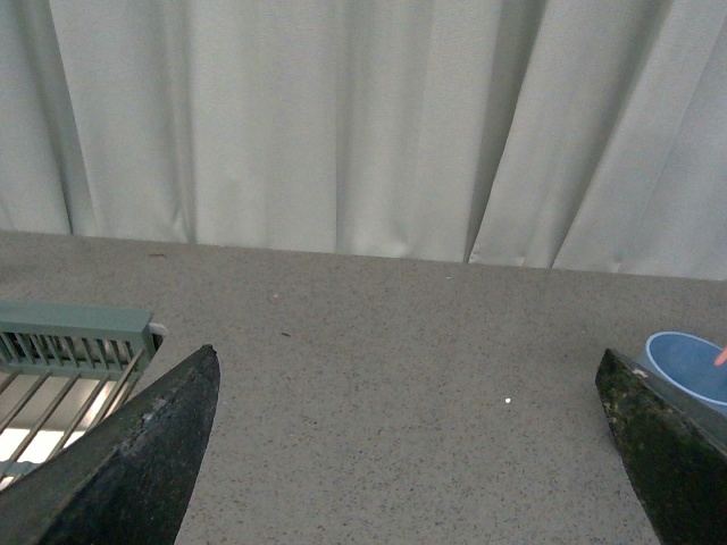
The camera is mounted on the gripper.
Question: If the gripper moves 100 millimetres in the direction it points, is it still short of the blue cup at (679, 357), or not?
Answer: Yes

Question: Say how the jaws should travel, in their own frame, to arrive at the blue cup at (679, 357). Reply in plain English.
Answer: The TCP reaches the blue cup at (679, 357) after a tool-frame translation of 10.8 inches right, 7.6 inches down and 9.2 inches forward.

